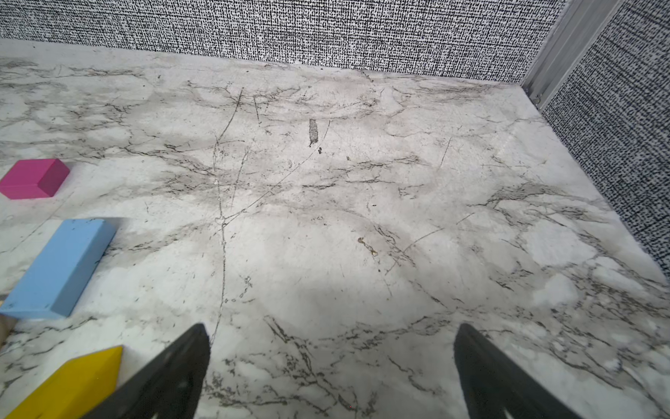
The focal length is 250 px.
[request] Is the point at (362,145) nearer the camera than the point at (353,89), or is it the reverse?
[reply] point at (362,145)
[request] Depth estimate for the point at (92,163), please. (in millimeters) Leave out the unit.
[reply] 229
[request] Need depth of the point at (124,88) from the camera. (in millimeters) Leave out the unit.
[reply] 302
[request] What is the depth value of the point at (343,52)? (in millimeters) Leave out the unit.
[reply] 378
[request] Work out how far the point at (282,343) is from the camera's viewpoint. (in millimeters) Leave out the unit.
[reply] 158
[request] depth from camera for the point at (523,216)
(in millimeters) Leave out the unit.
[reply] 226
